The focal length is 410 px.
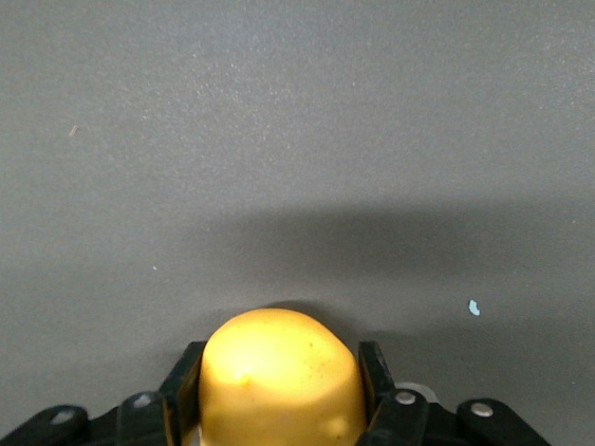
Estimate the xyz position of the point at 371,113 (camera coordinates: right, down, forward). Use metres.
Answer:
(0.029, -0.042, 0.158)

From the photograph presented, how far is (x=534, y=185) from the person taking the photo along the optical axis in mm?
158

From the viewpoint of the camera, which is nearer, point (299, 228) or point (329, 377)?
point (329, 377)

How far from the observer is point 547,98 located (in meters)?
0.15

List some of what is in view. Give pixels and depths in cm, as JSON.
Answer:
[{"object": "potato", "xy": [276, 390], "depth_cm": 12.6}]

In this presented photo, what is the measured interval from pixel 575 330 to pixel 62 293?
213 millimetres

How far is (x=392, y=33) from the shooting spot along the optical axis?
0.15m

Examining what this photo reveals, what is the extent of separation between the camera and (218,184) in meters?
0.16

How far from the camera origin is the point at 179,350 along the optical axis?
0.567ft

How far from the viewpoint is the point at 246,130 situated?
161mm

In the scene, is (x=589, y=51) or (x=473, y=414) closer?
(x=473, y=414)

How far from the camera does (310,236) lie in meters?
0.17

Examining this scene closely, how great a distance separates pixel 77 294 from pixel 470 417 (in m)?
0.15

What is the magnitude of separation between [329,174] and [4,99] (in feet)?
0.43

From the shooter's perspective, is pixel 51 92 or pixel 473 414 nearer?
pixel 473 414

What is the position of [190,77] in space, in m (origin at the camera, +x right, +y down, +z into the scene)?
(-0.041, -0.056, 0.159)

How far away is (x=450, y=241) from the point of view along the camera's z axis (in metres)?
0.16

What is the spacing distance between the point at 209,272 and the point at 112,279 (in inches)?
1.60
